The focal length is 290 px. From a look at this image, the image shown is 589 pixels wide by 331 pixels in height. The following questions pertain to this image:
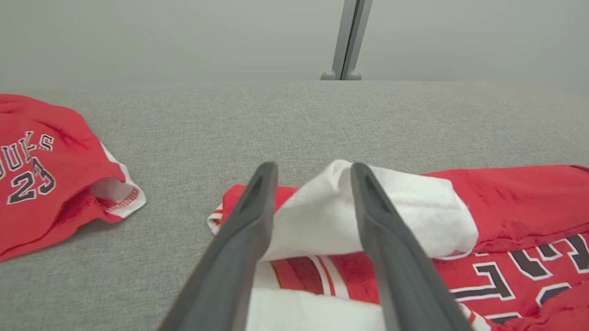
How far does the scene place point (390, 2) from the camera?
1.993 feet

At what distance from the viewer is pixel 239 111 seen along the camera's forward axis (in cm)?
33.5

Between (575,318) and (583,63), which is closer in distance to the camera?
(575,318)

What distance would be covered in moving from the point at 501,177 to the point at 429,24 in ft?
1.840

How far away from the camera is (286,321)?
0.499 ft

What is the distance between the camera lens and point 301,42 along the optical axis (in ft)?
2.114

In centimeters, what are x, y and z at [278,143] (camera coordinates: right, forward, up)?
(-1.5, 29.0, 2.2)

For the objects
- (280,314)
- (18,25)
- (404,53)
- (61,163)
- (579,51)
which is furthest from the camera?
(579,51)

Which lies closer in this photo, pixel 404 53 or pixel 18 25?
pixel 18 25

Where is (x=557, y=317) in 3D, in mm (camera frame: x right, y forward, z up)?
(175, 172, -103)

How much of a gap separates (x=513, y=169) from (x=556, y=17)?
0.775m

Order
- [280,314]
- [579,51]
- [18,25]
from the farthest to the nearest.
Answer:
[579,51]
[18,25]
[280,314]

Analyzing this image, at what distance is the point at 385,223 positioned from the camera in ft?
0.267

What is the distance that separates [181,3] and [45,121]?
1.315ft

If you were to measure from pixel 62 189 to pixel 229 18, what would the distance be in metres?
0.492

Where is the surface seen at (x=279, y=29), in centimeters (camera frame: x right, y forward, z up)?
(-3.2, 61.6, 29.7)

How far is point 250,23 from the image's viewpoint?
59.9 cm

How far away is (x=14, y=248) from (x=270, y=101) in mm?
259

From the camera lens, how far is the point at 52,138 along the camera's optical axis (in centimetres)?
25.4

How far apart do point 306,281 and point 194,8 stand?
58.0cm

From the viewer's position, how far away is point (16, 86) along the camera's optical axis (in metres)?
0.621

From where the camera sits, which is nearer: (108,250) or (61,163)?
(108,250)

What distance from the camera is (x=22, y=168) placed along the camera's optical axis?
0.239m
